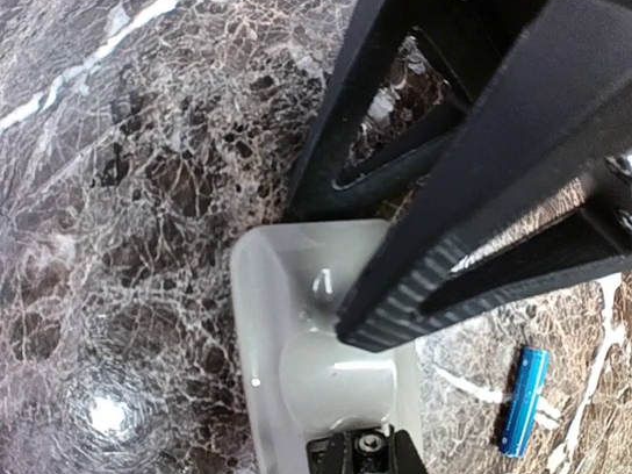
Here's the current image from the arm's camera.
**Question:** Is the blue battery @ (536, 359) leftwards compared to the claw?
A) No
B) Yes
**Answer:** A) No

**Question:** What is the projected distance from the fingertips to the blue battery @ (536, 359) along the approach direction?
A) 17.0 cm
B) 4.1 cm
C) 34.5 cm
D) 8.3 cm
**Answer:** B) 4.1 cm

